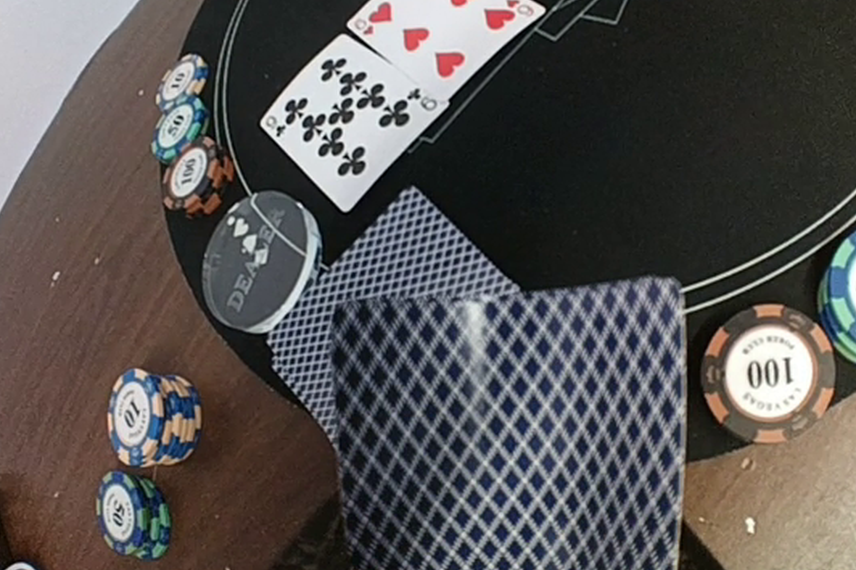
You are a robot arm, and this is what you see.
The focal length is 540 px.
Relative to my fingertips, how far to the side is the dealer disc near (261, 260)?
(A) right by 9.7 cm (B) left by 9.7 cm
(B)
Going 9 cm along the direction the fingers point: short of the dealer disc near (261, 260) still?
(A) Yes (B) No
(A)
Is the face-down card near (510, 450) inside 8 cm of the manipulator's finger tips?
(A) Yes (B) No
(A)
